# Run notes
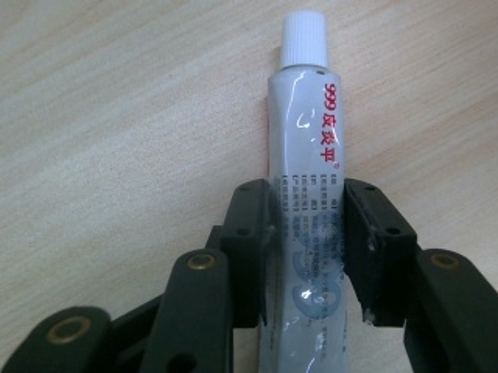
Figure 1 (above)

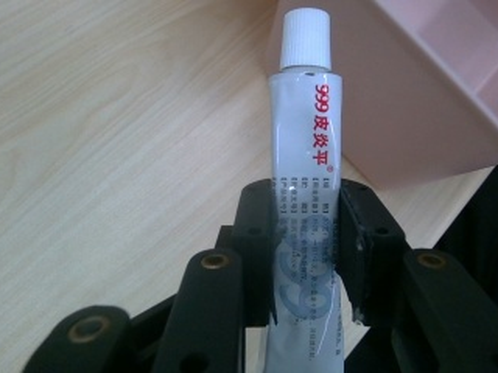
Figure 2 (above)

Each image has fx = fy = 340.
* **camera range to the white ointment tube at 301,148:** 9.6 centimetres
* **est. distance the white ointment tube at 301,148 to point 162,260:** 16.2 centimetres
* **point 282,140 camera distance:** 9.7 centimetres
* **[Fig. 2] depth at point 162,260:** 22.8 centimetres
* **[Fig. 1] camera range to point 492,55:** 11.7 centimetres
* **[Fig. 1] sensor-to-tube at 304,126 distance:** 8.8 centimetres
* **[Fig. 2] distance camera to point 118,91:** 24.1 centimetres
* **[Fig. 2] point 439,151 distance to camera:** 17.0 centimetres
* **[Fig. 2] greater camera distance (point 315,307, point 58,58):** point 58,58
